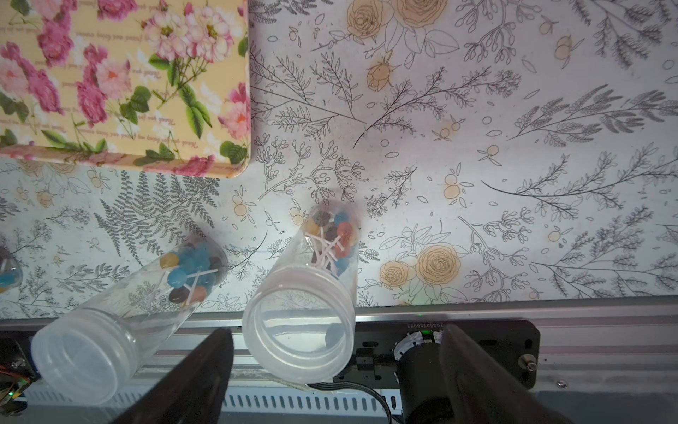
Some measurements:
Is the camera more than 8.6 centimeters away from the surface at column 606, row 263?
Yes

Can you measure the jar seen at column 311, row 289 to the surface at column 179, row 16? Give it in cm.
Approximately 23 centimeters

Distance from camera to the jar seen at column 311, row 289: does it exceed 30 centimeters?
No

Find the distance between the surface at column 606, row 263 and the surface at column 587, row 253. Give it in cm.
Approximately 2 centimeters

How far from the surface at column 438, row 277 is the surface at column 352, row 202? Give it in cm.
Approximately 11 centimeters

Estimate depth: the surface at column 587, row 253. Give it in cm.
Approximately 21 centimeters

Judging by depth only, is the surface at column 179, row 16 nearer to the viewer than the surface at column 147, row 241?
Yes

